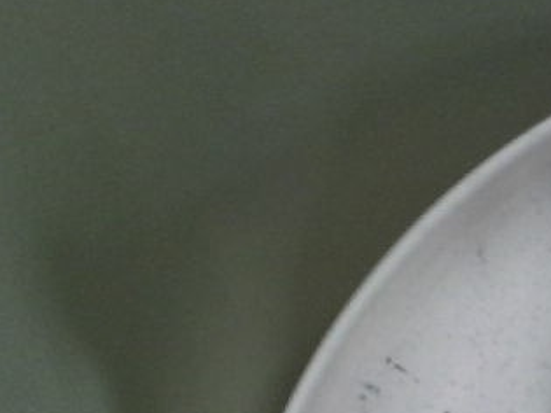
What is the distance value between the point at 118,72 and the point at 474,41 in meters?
0.073

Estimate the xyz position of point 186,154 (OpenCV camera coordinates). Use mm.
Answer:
(-18, -10, 160)

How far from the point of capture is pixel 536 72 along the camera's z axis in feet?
0.557

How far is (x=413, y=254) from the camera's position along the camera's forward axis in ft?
0.473

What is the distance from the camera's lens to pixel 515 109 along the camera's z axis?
170 mm

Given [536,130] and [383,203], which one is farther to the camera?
[383,203]

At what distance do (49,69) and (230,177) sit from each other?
0.040m

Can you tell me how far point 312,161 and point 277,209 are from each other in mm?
12

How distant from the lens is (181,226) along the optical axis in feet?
0.531

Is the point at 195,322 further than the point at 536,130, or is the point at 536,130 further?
the point at 195,322

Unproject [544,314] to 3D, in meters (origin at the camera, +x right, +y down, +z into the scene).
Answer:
(0.054, 0.022, 0.165)

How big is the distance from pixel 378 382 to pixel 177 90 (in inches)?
2.69

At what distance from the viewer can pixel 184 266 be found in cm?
16.3

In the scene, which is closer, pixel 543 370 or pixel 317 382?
pixel 317 382

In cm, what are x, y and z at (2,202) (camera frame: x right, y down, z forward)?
(-5.2, -0.1, 15.6)

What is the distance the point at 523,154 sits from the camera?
14.3cm

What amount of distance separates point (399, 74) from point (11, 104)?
0.252ft

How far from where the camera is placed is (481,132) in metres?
0.169

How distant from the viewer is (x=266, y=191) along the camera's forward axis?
0.537ft

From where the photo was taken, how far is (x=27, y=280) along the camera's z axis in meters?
0.159

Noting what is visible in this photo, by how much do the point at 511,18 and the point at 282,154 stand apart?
2.18 inches
